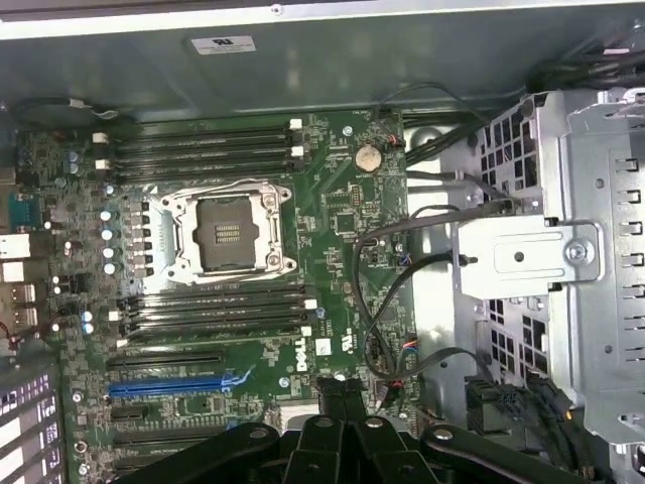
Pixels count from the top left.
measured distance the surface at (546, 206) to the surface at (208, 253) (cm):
23.8
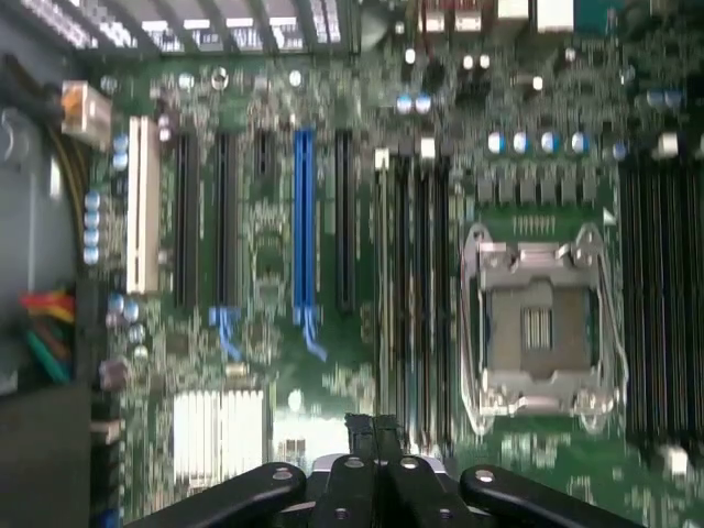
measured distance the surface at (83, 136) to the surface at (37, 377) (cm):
11.7
